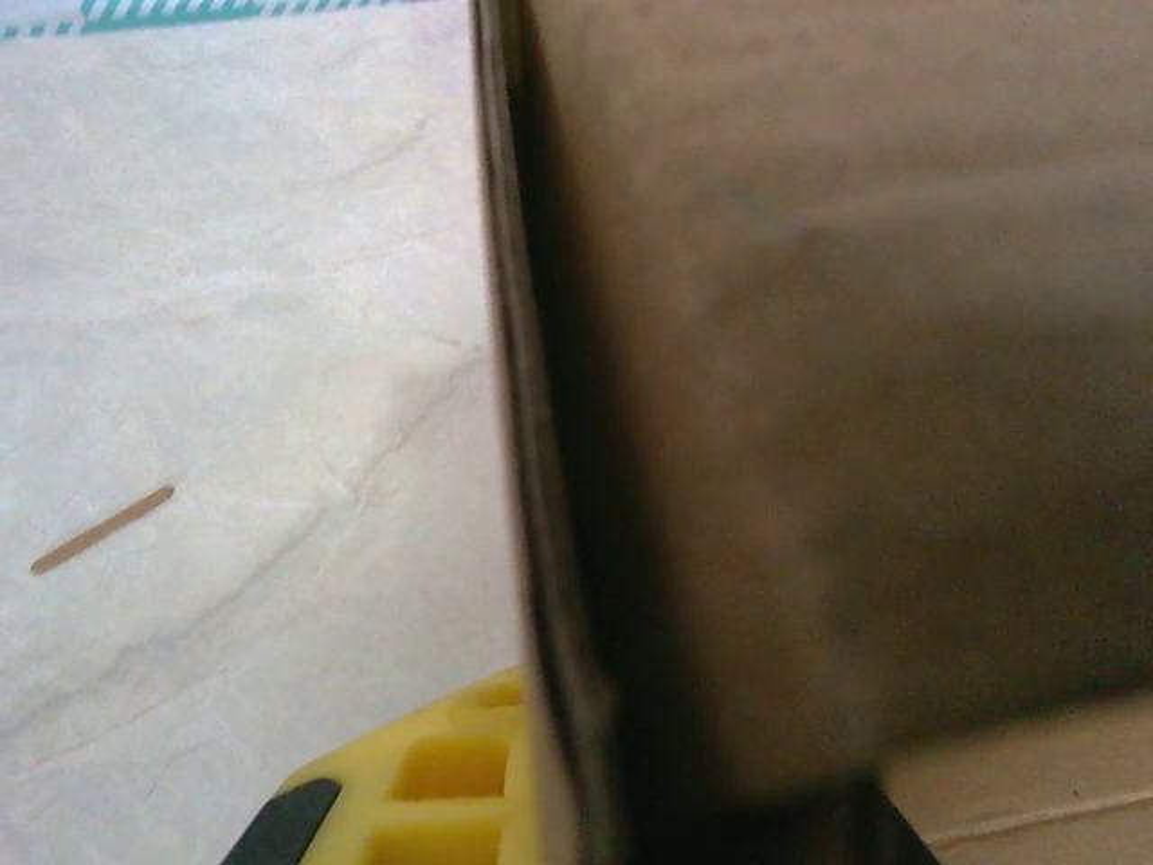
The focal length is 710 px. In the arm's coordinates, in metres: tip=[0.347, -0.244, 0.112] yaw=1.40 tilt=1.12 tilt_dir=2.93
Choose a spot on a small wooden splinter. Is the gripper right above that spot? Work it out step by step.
Small wooden splinter: pixel (154, 500)
Spot straight below the gripper: (537, 824)
Offset right in the image ≈ -0.115 m
Offset up in the image ≈ 0.083 m
Image right, in the arm's axes = (cos(yaw), sin(yaw)) = (cos(1.40), sin(1.40)) = (0.170, 0.985)
Image up, in the arm's axes = (-sin(yaw), cos(yaw)) = (-0.985, 0.170)
Move = offset right × image right + offset up × image up = -0.115 × (0.170, 0.985) + 0.083 × (-0.985, 0.170) = (-0.101, -0.099) m
New position = tip + move = (0.347, -0.244) + (-0.101, -0.099) = (0.246, -0.343) m
Length of the move = √((-0.101)² + (-0.099)²) = 0.141 m
Lined up (within 0.02 m)? 0.141 ≥ 0.02, so no
